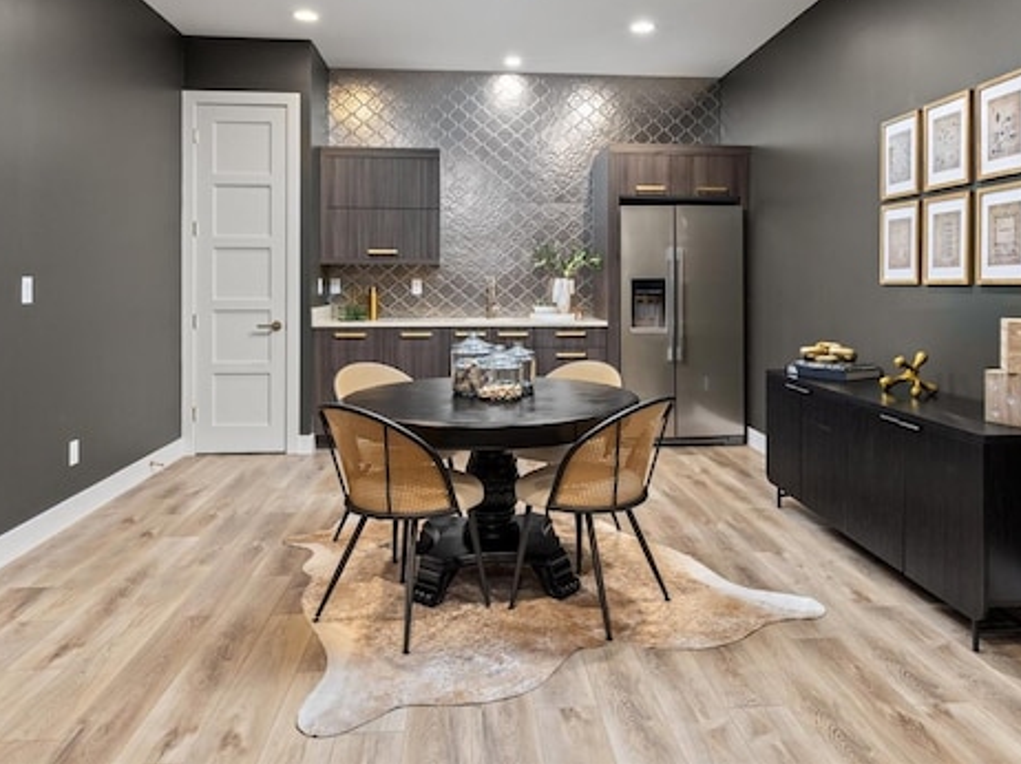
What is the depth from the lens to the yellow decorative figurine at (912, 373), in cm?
320.4
